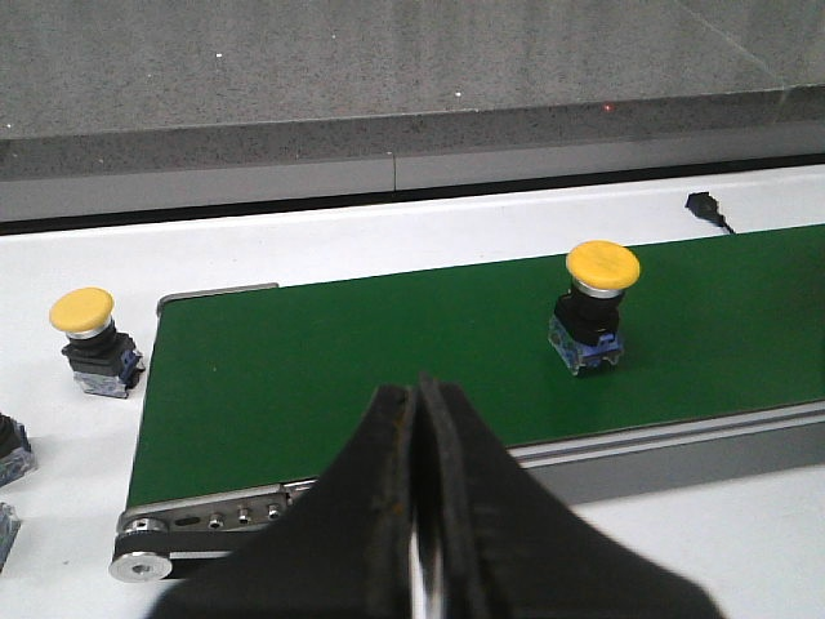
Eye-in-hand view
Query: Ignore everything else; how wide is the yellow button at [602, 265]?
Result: 37 mm
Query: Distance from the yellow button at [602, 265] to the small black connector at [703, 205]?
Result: 317 mm
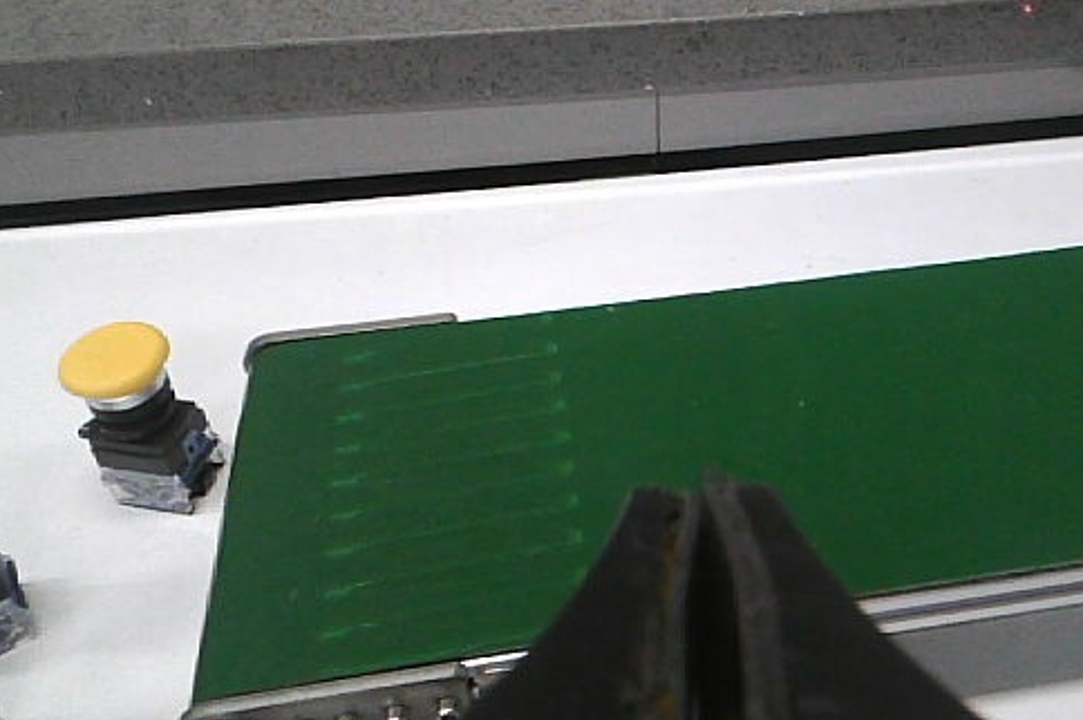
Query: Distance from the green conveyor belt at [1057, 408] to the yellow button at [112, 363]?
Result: 345 mm
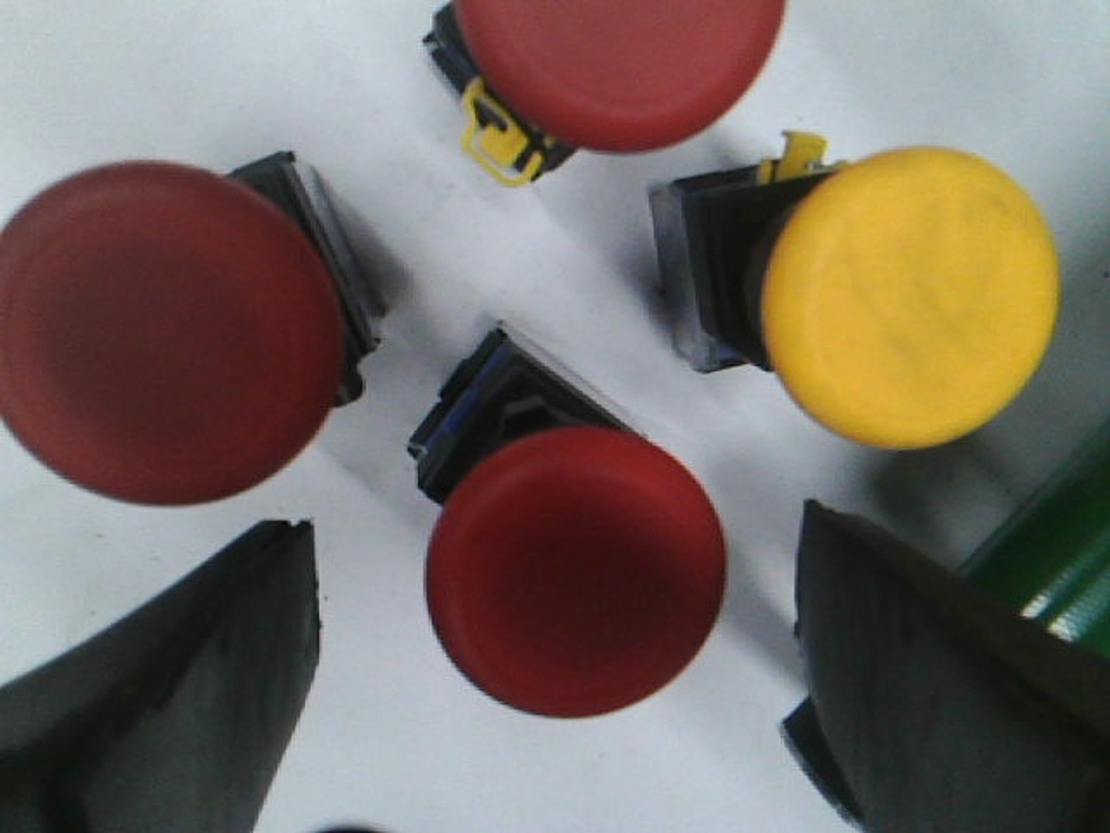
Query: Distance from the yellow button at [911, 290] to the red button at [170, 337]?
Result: 87 mm
